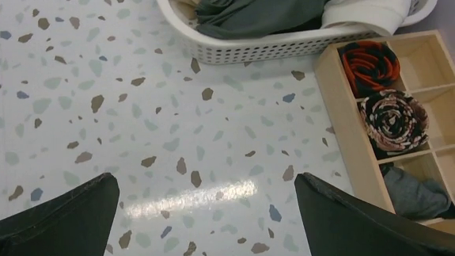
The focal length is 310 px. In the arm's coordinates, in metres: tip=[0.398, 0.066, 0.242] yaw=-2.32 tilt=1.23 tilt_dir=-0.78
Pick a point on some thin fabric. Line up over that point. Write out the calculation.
Thin fabric: pixel (396, 120)
Where the gripper would land: (192, 225)
Gap right in the image ~ 0.229 m
Gap up in the image ~ 0.112 m
Image right, in the arm's axes = (cos(yaw), sin(yaw)) = (cos(-2.32), sin(-2.32)) = (-0.681, -0.732)
Image up, in the arm's axes = (-sin(yaw), cos(yaw)) = (0.732, -0.681)
Move = gap right * image right + gap up * image up = 0.229 * (-0.681, -0.732) + 0.112 * (0.732, -0.681) = (-0.074, -0.244) m
Goal = tip + move = (0.398, 0.066) + (-0.074, -0.244) = (0.324, -0.178) m
Distance to move = sqrt((-0.074)**2 + (-0.244)**2) = 0.255 m
Already lined up (within 0.02 m)? 0.255 >= 0.02, so no
